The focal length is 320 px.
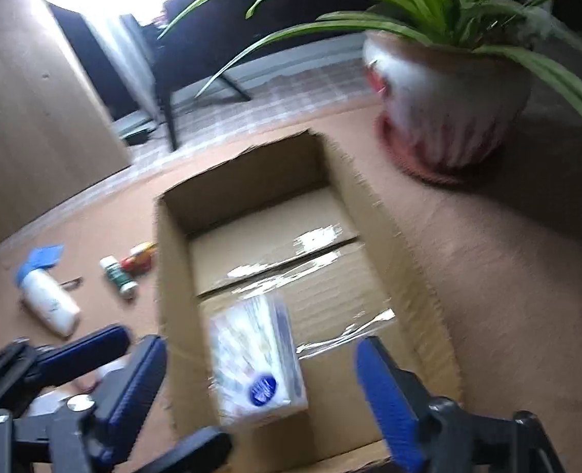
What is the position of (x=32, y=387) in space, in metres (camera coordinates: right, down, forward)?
(-0.120, 0.070, 0.098)

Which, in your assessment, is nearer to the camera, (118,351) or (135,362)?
(135,362)

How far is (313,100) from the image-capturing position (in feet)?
1.421

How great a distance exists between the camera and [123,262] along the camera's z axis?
1.026 ft

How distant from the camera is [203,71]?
1.655 feet

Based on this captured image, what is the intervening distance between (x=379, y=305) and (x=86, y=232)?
0.397m

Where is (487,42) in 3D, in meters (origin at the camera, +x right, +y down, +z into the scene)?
(0.161, -0.156, 0.181)

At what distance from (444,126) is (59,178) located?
562mm

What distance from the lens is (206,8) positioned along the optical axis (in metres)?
0.422

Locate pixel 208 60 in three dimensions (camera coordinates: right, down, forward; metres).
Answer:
(-0.140, -0.322, 0.495)

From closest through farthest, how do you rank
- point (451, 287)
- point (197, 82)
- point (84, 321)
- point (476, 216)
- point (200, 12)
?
1. point (451, 287)
2. point (476, 216)
3. point (84, 321)
4. point (200, 12)
5. point (197, 82)

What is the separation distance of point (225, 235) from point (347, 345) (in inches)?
6.34

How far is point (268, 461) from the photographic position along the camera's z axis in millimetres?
187

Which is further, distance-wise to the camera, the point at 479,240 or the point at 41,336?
the point at 41,336

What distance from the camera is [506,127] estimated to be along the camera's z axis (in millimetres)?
219

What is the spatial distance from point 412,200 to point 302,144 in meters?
0.118

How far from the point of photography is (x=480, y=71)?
0.578ft

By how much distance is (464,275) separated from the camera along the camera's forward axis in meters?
0.238

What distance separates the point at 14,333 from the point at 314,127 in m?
0.522

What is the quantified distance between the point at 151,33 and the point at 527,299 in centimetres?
52.4

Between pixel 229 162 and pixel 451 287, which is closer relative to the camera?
pixel 451 287

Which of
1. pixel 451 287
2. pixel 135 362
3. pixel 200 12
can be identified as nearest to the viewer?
pixel 135 362

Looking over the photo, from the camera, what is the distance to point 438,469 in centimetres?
4.9
